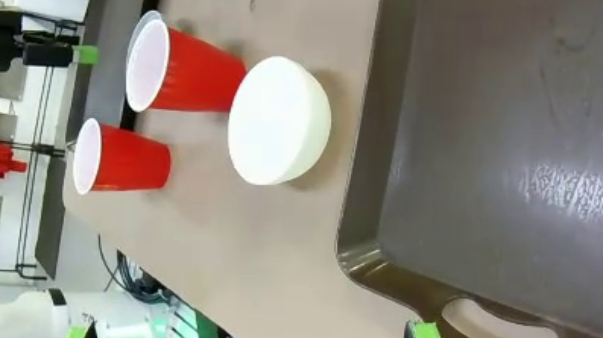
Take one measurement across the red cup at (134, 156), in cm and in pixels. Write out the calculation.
Physical size: about 13.0 cm
Opposite edges: (73, 156), (169, 156)
Size in pixels = 169 - 73 = 96 px
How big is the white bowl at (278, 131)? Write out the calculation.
Physical size: about 10.7 cm
Opposite edges: (279, 58), (279, 182)
Size in pixels = 182 - 58 = 124 px
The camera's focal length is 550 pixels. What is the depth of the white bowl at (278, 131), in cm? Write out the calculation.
Distance = focal length * physical size / size in pixels = 550 * 10.7 / 124 = 47.5 cm
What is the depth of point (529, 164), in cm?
31.2
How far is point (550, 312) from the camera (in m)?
0.289
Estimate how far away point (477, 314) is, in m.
0.331
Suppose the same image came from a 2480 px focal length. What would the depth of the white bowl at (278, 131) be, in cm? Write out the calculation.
Distance = focal length * physical size / size in pixels = 2480 * 10.7 / 124 = 214.0 cm
